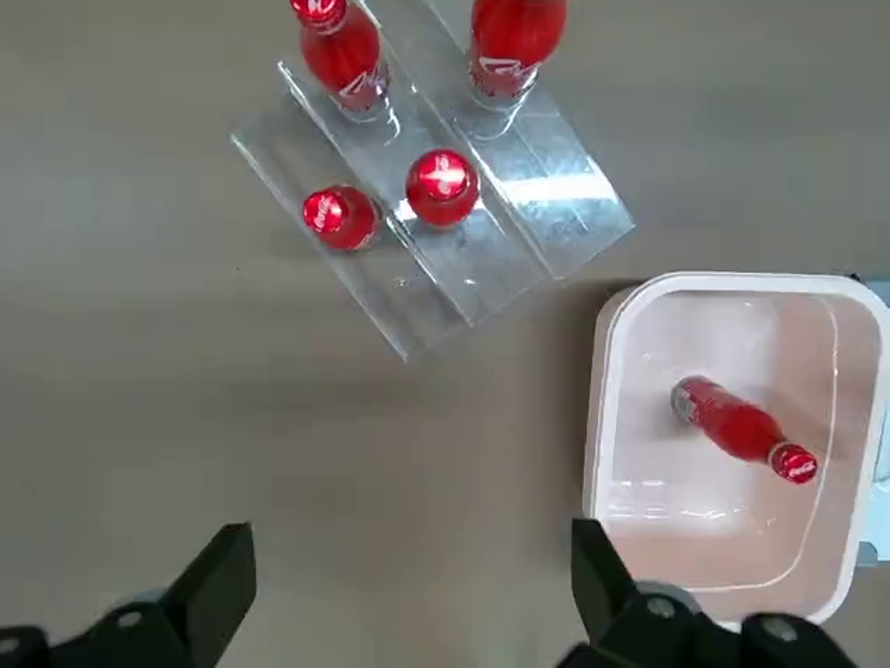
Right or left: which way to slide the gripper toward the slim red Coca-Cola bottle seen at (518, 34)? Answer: Right.
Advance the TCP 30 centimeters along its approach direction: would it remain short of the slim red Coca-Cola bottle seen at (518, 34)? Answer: No.
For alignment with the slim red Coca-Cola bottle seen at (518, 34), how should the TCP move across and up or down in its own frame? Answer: Right by 4.5 centimeters, up by 19.7 centimeters.
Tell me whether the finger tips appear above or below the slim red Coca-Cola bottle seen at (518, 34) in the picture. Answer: Below.
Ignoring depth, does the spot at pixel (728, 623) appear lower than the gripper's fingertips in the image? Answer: Yes.
